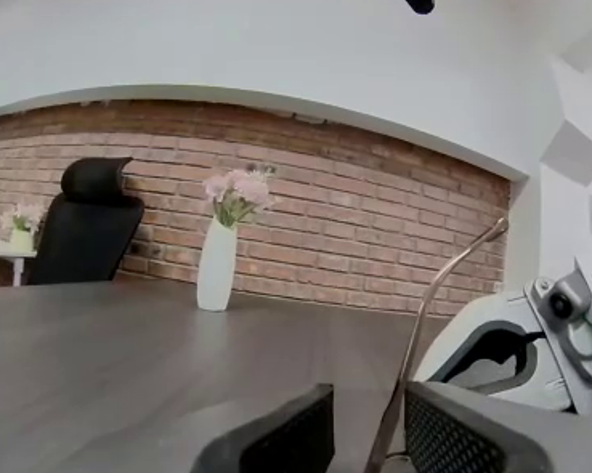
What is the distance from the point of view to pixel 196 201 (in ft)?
3.022

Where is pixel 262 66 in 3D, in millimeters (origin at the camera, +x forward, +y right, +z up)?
(837, -155, 625)

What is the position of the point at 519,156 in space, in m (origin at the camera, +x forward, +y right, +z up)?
(0.751, 0.944, 0.392)

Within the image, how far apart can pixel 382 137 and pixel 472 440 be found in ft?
3.438

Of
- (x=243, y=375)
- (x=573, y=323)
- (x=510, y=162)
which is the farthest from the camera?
(x=510, y=162)

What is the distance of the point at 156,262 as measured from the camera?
89.8cm

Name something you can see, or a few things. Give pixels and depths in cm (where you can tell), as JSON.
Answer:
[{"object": "black office chair", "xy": [85, 218]}, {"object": "white vase", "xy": [215, 270], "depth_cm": 53.3}, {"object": "brick wall", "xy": [336, 210], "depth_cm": 89.2}]

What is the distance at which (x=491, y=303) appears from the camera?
0.136 m

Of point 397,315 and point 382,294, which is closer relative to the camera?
point 397,315

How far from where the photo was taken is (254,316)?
524mm

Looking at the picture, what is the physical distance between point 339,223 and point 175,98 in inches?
33.09

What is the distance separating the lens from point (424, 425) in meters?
0.072

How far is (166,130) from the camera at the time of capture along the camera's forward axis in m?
0.970

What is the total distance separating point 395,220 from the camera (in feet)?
2.882

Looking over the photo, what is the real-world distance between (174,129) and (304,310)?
0.883 meters

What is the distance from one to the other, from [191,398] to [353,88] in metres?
0.966

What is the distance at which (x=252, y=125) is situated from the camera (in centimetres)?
95.3

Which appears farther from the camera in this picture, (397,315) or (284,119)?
(284,119)
